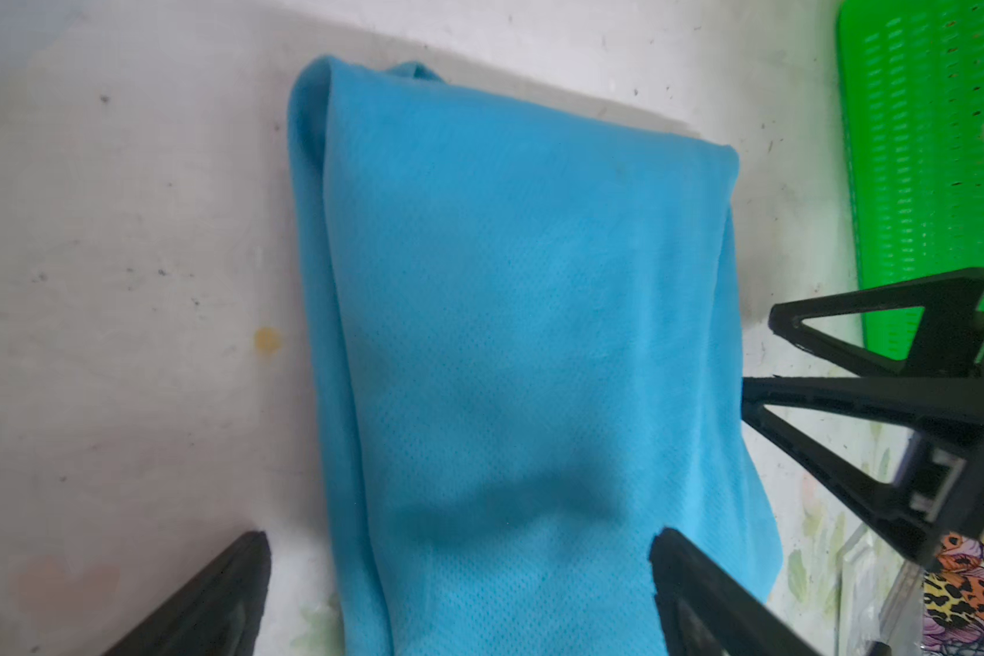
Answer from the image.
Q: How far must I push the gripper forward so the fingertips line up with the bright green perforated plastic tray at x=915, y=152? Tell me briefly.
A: Something like 9.6 inches.
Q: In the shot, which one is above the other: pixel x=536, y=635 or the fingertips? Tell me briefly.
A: In the shot, the fingertips are above pixel x=536, y=635.
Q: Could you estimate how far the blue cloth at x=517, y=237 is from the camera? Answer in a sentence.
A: I'd say 4.0 inches.
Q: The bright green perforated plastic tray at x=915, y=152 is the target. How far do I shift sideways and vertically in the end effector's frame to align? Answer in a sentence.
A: Shift 12.7 inches to the right and 2.7 inches up.
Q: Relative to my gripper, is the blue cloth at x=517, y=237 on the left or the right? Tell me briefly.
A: Right, judging by the image.
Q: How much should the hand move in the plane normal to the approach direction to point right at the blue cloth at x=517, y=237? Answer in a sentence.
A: The sideways and vertical offset from the gripper's axis to the blue cloth at x=517, y=237 is 0.5 inches to the right and 2.5 inches up.
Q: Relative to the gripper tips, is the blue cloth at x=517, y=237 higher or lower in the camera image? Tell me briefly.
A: The blue cloth at x=517, y=237 is higher in the camera image.
